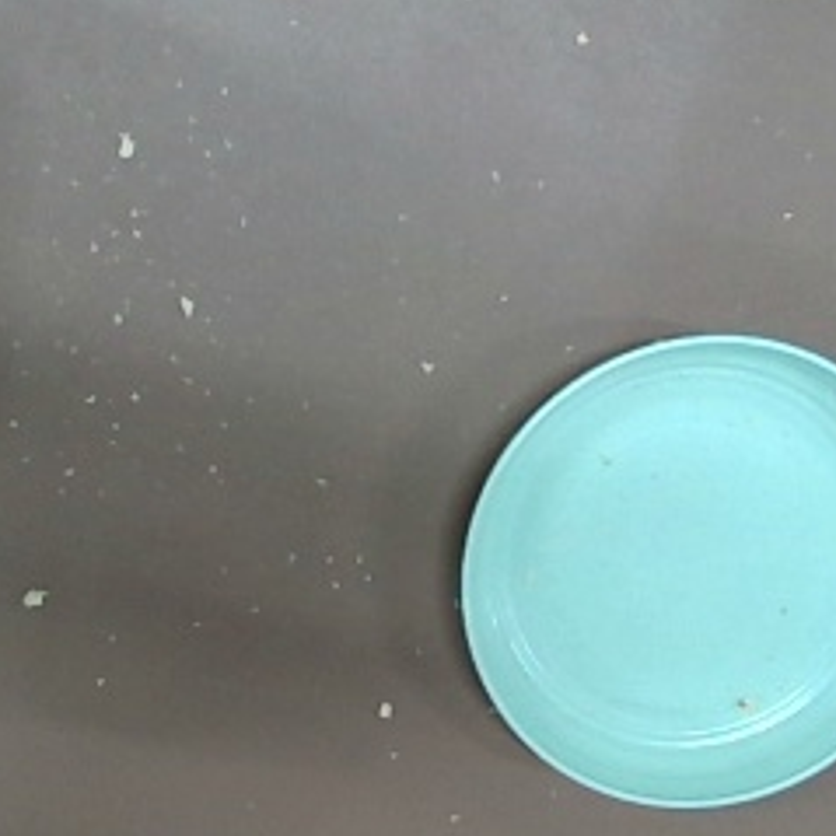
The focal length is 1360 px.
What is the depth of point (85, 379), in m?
0.54
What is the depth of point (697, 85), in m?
0.53
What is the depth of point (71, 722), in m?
0.56
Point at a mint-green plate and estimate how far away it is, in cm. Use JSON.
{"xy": [708, 533], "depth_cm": 56.1}
